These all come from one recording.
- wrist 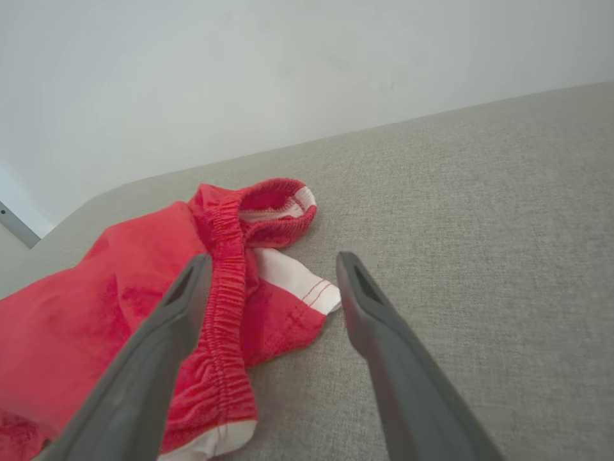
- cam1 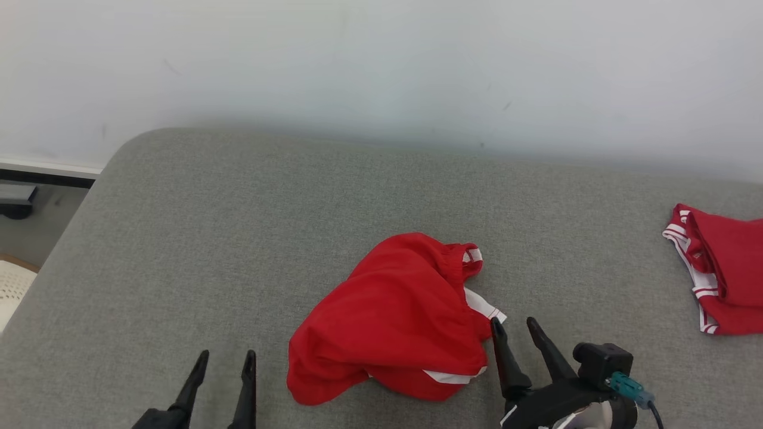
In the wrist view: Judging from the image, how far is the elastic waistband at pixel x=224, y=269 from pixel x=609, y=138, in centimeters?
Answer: 26.3cm or so.
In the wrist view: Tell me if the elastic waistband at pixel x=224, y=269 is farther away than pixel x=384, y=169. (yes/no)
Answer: No.
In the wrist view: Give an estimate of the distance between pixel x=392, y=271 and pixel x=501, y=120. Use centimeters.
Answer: Around 19.6cm, point to point.
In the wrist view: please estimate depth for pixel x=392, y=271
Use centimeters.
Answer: That's 18.2cm.
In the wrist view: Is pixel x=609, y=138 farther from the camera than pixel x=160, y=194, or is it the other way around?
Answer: Pixel x=160, y=194, it's more distant.
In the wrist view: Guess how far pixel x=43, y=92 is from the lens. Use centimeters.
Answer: 65.0cm from the camera.
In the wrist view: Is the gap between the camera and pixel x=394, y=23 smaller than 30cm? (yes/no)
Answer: No.
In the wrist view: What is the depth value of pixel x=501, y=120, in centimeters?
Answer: 28.4cm, roughly.
